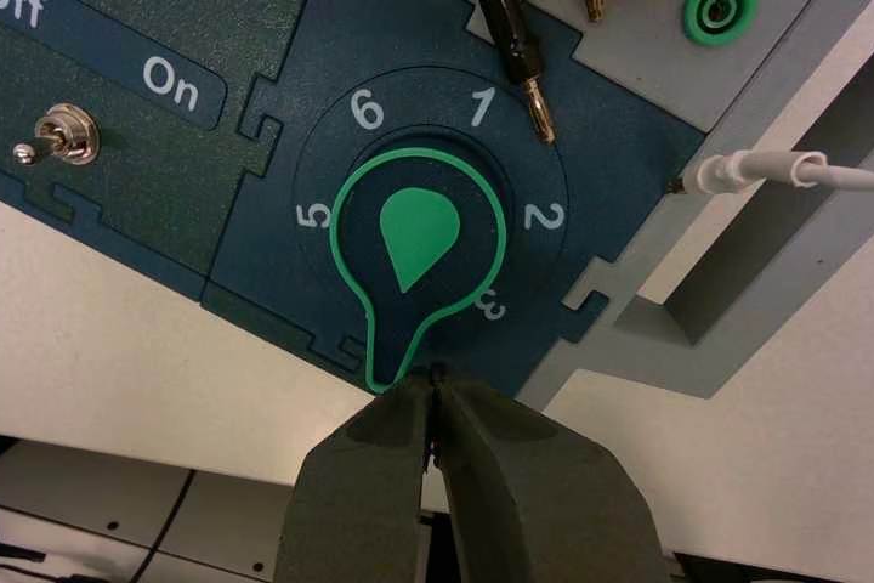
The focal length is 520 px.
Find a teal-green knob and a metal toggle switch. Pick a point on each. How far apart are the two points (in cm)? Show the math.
Teal-green knob: at (419, 249), depth ≈ 12.2 cm
Metal toggle switch: at (57, 136), depth ≈ 13.9 cm
Offset across the image ≈ 10.3 cm
Depth offset = 13.9 - 12.2 = 1.7 cm
Total distance = √(offset across the image² + depth offset²) = √(10.3² + 1.7²) = 10.4 cm
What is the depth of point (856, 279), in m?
0.212
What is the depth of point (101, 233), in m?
0.158
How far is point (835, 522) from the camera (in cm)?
26.0
